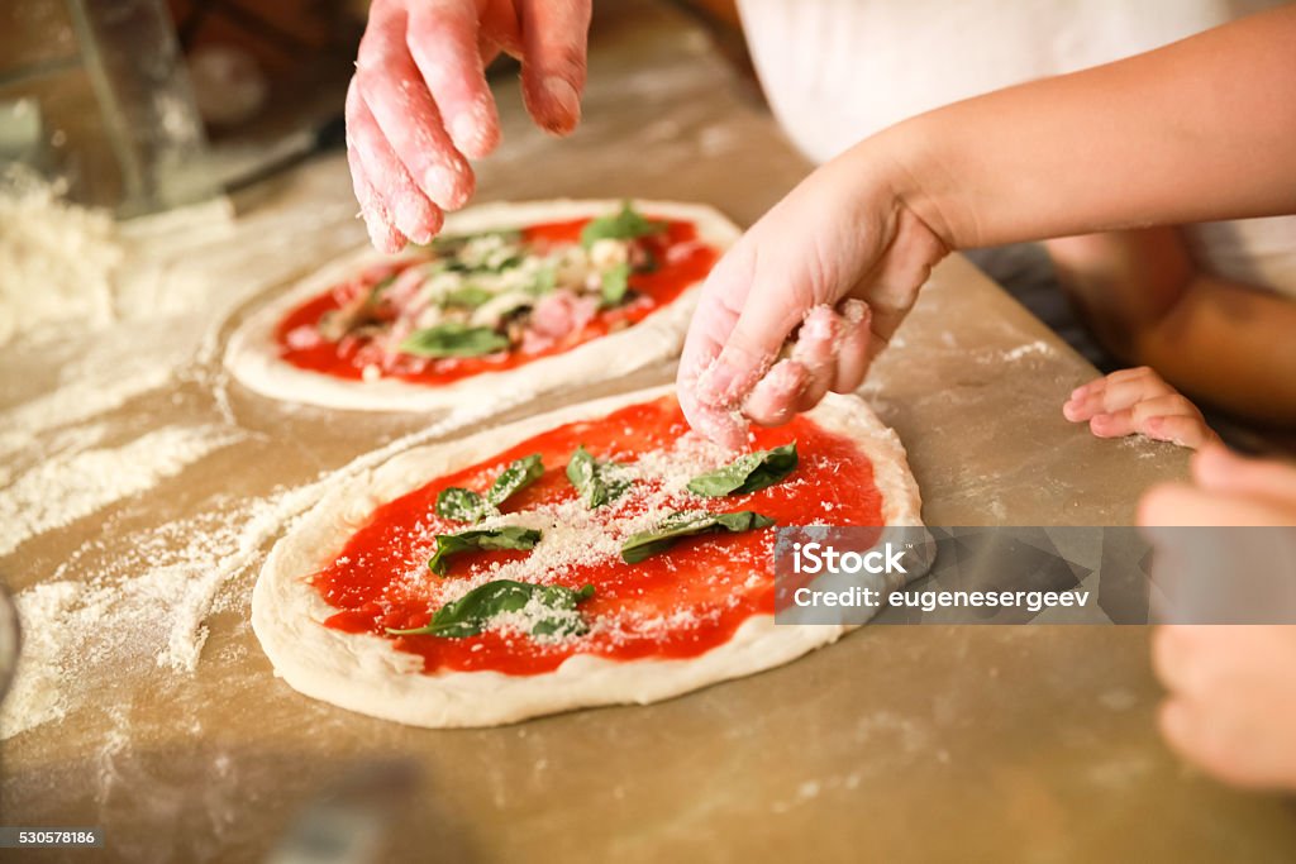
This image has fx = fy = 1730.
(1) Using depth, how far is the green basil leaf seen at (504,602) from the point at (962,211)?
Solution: Around 0.24 m.
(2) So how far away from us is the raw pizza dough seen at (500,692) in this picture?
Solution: Around 0.64 m.
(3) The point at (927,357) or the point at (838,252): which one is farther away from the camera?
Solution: The point at (927,357).
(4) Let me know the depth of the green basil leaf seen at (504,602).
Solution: Around 0.67 m.
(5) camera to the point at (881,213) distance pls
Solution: Around 0.67 m.
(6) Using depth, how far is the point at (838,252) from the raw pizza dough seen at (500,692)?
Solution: Around 0.21 m.
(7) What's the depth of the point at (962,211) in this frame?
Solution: Around 0.68 m.
